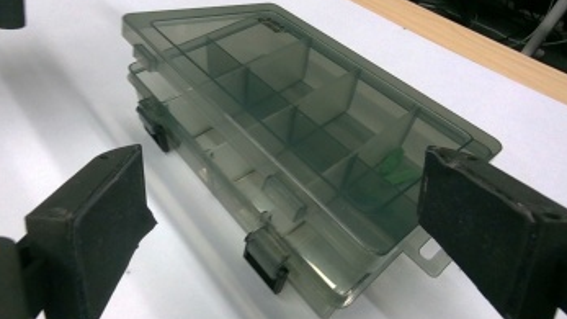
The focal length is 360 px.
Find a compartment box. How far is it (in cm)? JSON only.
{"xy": [303, 131], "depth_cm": 22.3}
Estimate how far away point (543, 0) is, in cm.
146.8
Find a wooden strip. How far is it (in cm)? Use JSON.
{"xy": [499, 58], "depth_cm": 37.8}
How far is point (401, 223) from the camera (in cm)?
17.3
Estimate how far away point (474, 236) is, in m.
0.079
